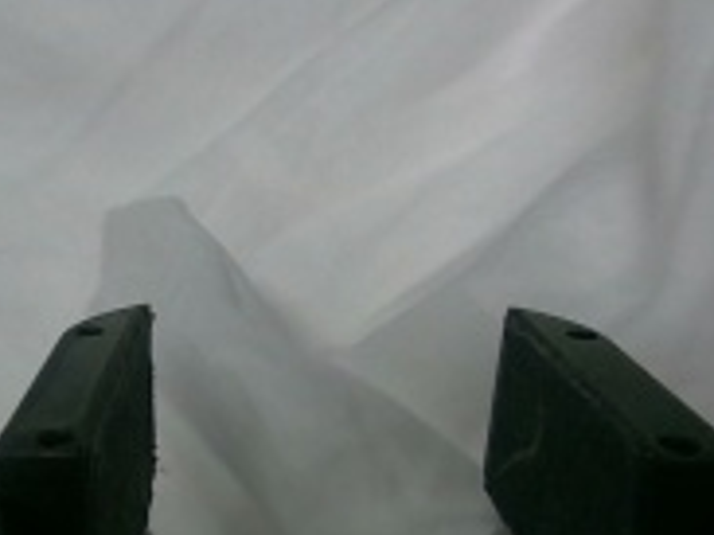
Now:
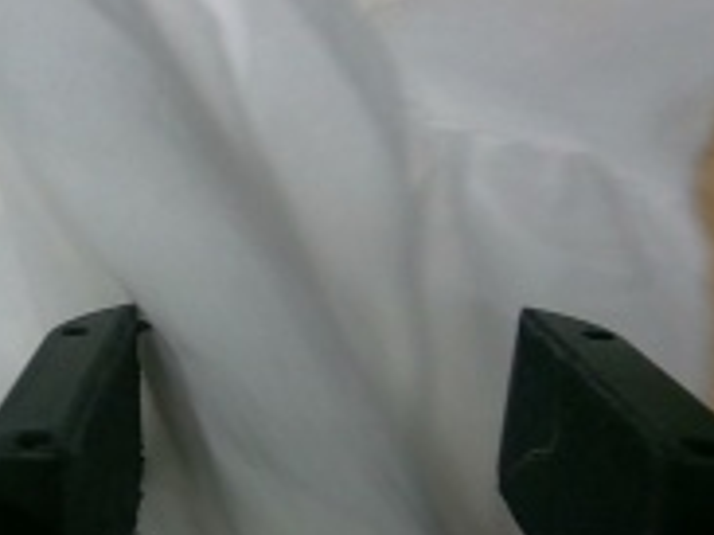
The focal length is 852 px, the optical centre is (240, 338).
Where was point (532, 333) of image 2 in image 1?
on the gripper
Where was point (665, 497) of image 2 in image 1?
on the gripper
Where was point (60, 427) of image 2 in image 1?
on the gripper
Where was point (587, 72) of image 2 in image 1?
out of view
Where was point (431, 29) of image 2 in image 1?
out of view
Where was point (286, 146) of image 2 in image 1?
out of view
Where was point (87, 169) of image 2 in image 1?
out of view
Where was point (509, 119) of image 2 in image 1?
out of view
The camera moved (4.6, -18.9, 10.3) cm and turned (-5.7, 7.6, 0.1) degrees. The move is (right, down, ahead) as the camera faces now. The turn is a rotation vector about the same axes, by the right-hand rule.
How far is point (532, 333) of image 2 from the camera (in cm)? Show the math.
Same point in image 1: it moves with the camera, so can't triangulate
Estimated depth: about 9.4 cm
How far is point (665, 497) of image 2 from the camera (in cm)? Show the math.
Same point in image 1: it moves with the camera, so can't triangulate
Estimated depth: about 7.0 cm
